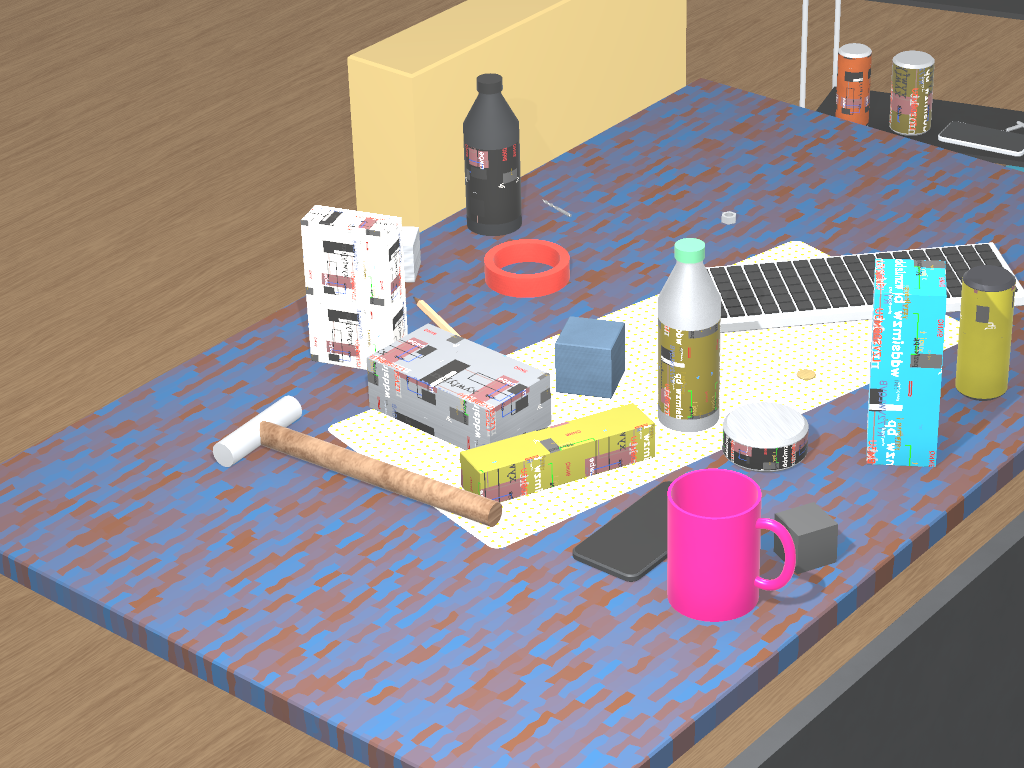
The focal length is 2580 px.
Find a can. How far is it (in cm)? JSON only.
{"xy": [985, 332], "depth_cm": 261.0}
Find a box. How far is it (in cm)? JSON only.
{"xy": [558, 454], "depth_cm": 251.8}
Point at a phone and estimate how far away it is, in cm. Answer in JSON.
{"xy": [630, 539], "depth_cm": 243.7}
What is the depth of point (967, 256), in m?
2.89
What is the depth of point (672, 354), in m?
2.58
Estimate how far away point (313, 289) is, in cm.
271.7
